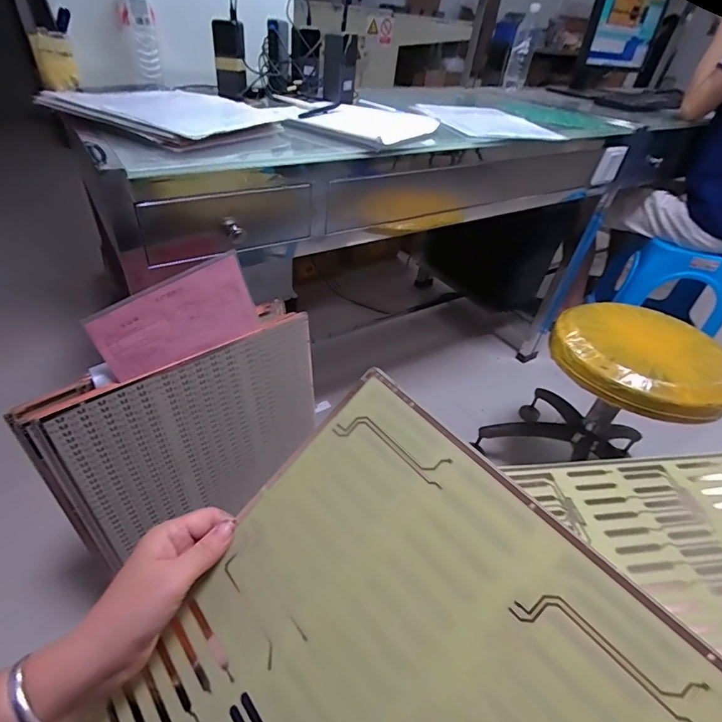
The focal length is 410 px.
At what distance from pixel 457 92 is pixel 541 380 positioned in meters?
0.98

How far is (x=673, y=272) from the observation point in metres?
1.31

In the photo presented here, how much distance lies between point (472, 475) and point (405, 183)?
2.066ft

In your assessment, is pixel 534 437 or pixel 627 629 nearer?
pixel 627 629

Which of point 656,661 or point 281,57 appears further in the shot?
point 281,57

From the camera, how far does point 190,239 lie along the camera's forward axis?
0.60 m

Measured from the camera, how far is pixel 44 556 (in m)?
1.41

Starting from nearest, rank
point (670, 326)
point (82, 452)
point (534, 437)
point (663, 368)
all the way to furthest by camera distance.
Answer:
point (82, 452) → point (663, 368) → point (670, 326) → point (534, 437)

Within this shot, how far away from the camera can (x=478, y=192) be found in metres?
0.87

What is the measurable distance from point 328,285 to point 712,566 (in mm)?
1467

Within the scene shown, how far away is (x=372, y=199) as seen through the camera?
0.74 meters

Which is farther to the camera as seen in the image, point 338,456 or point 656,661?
point 338,456

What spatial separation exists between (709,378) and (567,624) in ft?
2.37

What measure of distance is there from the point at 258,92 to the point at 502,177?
0.56 meters

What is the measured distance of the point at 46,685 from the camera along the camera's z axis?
0.25 m

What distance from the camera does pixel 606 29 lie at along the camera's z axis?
1277 millimetres

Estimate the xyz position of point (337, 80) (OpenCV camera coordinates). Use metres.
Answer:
(-0.051, -0.586, 0.848)

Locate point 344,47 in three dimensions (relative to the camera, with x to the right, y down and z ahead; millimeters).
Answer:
(-35, -624, 807)

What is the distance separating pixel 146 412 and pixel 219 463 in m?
0.16

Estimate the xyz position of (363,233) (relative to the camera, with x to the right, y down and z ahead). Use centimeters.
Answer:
(0.3, -23.3, 74.3)

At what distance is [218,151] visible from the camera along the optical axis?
1.895 ft

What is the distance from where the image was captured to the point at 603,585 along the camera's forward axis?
0.779 feet

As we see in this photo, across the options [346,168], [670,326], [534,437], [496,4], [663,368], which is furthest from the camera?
[496,4]
